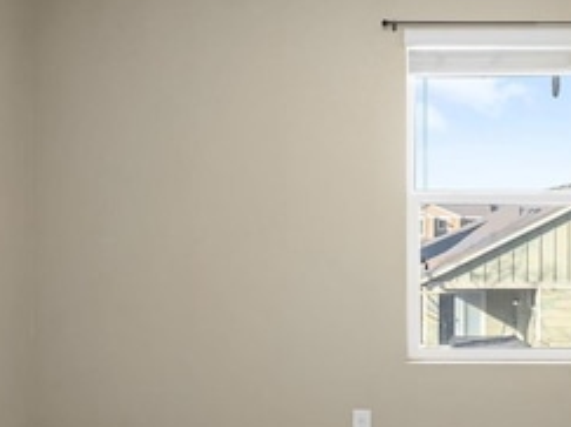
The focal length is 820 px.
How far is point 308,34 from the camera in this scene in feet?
12.1

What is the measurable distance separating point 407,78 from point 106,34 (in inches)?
53.0

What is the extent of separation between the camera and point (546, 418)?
138 inches

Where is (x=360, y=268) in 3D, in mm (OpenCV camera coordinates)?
(343, 247, 3647)

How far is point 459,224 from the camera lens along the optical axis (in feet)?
12.1

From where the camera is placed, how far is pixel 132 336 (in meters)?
3.81

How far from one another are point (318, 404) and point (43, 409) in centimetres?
123

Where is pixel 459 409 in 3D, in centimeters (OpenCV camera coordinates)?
(78, 88, 358)

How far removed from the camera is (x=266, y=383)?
3.71 meters

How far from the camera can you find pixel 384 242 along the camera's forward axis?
11.9 ft

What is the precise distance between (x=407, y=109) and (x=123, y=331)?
1612 mm

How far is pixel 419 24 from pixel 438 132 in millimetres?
490

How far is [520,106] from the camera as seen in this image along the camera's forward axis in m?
3.65

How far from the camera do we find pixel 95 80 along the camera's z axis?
3.84 meters

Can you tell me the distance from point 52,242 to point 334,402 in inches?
56.9

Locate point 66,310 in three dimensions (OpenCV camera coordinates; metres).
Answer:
(-0.95, 0.44, 3.86)

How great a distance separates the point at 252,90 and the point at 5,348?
1513 millimetres

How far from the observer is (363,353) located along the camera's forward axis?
365 cm
